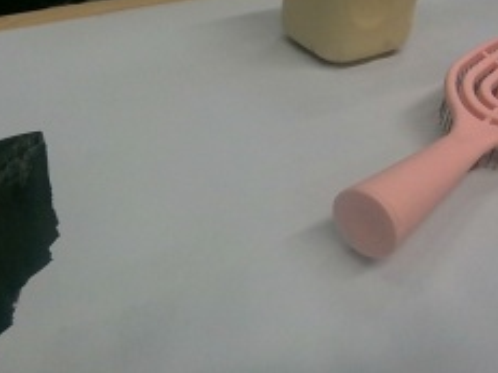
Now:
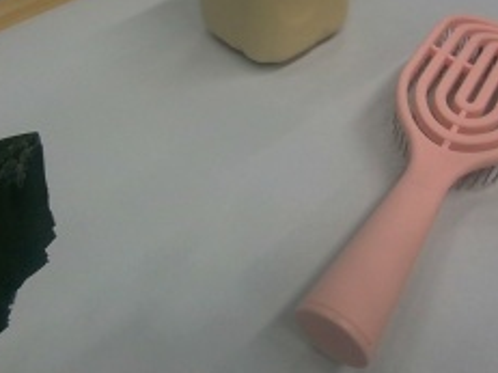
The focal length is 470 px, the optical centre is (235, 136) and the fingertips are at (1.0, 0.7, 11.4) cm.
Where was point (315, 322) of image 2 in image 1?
[354, 200]
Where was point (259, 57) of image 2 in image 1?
[327, 55]
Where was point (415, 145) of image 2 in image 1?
[458, 117]
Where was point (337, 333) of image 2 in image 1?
[372, 207]
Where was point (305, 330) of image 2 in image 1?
[339, 227]
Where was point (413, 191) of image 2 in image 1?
[453, 144]
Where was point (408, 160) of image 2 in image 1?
[451, 128]
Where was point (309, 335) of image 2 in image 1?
[343, 229]
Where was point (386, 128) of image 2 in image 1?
[433, 118]
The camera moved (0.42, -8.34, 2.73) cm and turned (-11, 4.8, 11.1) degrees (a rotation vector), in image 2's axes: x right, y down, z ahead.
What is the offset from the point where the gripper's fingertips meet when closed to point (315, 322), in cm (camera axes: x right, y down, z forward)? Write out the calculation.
In image 1: (354, 200)
Lens distortion: small
Corrected for the turn = (354, 200) rotated by (11, -4.8, -11.1) degrees = (314, 90)
Shift in y = 90 - 322 = -232 px
Pixels from centre = 90 - 136 = -46 px
Depth = (focal length · move down - pixels from centre · move ahead) / shift = (470 · (-8.34) - (-46) · 2.73) / (-232) = (-3919.8 - (-125.58)) / (-232) = -3794.22 / (-232) = 16.4 cm
Right of the camera = (x - centre x) · depth / focal length = (315 - 235) · 16.4 / 470 = 2.8 cm
Down from the camera = (y - centre y) · depth / focal length = (322 - 136) · 16.4 / 470 = 6.5 cm
Offset = (right, down, depth) - fingertips = (2.8, 6.5, 16.4) - (1.0, 0.7, 11.4) = (1.8, 5.8, 5.0) cm
Between the fingers? no
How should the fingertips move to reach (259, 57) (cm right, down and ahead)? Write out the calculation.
In image 1: (327, 55)
Lens distortion: small
Corrected for the turn = (327, 55) rotated by (11, -4.8, -11.1) degrees = (264, -54)
Shift in y = -54 - 57 = -111 px
Pixels from centre = -54 - 136 = -190 px
Depth = (focal length · move down - pixels from centre · move ahead) / shift = (470 · (-8.34) - (-190) · 2.73) / (-111) = (-3919.8 - (-518.7)) / (-111) = -3401.1 / (-111) = 30.6 cm
Right of the camera = (x - centre x) · depth / focal length = (259 - 235) · 30.6 / 470 = 1.6 cm
Down from the camera = (y - centre y) · depth / focal length = (57 - 136) · 30.6 / 470 = -5.1 cm
Offset = (right, down, depth) - fingertips = (1.6, -5.1, 30.6) - (1.0, 0.7, 11.4) = (0.6, -5.8, 19.2) cm
Between the fingers? no
